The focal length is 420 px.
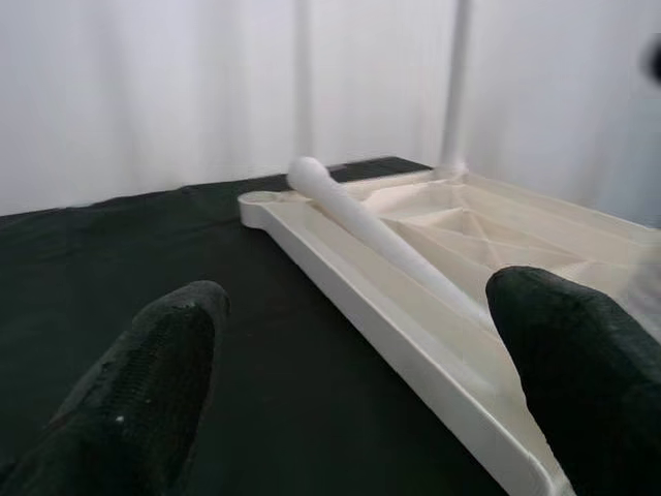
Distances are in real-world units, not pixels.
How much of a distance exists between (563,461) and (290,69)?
71.9 centimetres

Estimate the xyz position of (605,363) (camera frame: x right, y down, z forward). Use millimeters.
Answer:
(41, 18, 64)

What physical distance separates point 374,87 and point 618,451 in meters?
0.805

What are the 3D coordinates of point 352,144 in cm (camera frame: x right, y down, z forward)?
(3.6, -20.1, 81.8)

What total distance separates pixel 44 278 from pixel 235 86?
0.393 m

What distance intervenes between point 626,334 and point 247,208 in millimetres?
484

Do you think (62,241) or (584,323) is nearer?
(584,323)

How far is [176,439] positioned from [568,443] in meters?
0.066

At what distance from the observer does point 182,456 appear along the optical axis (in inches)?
2.80

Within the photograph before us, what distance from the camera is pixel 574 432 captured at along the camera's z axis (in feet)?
0.230

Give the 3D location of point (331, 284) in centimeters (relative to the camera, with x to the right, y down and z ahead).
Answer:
(-0.3, 3.1, 35.4)

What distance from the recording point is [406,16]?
0.767 m

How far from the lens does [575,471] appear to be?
7.1 cm

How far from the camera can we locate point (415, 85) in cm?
83.5

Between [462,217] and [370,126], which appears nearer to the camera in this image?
[462,217]

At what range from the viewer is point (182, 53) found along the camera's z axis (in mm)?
612

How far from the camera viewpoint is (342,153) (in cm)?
81.5

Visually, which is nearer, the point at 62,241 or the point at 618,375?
the point at 618,375

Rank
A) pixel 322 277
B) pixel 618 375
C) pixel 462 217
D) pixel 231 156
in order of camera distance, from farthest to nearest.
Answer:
pixel 231 156
pixel 462 217
pixel 322 277
pixel 618 375

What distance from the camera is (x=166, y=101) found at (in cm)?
62.9

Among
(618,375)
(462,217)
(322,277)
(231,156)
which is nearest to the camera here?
(618,375)

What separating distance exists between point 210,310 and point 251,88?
66.2 centimetres

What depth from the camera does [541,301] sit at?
0.081 meters
